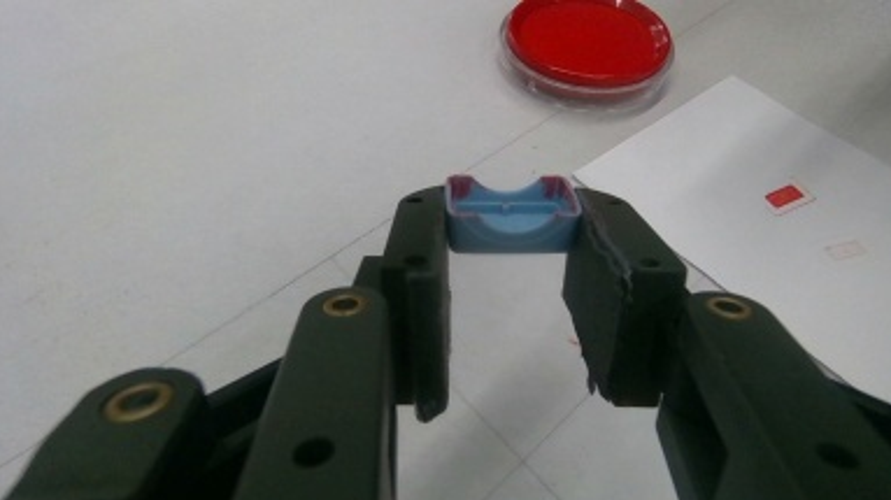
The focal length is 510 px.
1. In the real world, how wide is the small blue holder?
about 1.0 centimetres
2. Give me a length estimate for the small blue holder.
about 2.3 centimetres
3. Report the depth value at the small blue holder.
about 8.5 centimetres
